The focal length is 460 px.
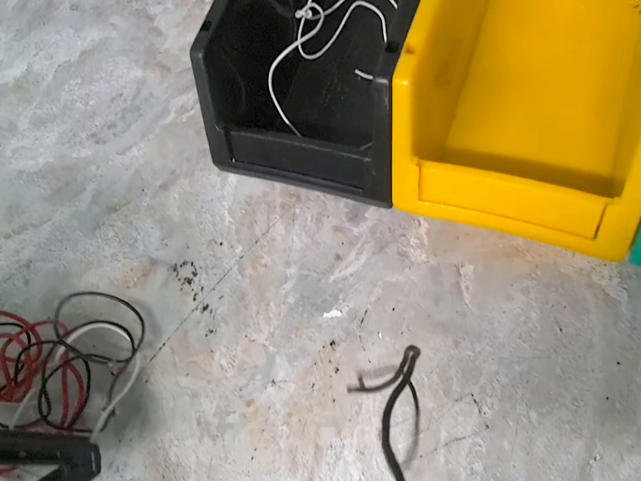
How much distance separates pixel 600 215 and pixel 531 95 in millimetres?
102

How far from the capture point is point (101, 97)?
41.3 cm

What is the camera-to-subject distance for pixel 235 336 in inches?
11.57

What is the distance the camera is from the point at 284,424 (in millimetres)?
264

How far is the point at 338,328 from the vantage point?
269 millimetres

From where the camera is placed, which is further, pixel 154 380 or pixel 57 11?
pixel 57 11

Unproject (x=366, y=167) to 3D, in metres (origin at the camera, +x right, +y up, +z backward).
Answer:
(0.027, 0.036, -0.245)

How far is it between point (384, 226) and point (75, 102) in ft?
0.958

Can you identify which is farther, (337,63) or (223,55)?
(337,63)

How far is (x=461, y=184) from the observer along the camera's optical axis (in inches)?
8.78

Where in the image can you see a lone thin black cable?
(388,425)

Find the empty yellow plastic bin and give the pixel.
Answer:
(545, 180)

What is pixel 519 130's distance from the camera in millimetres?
261

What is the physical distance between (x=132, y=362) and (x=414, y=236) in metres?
0.194

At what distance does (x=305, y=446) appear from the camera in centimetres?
25.5

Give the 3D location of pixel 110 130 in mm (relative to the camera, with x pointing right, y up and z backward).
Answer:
(-158, 80, -396)

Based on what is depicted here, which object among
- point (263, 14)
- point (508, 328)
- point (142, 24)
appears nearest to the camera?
point (508, 328)

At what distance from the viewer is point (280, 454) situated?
0.259 metres

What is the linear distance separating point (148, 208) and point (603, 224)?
295mm
